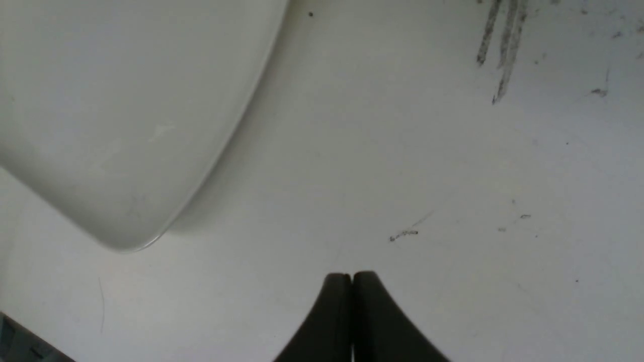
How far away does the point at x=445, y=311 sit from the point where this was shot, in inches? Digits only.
9.9
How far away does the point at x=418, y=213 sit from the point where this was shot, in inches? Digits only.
10.1
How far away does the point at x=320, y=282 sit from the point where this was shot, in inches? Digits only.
10.8
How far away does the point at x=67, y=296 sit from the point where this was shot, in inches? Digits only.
13.0
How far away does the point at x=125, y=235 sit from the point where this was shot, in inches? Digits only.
11.7
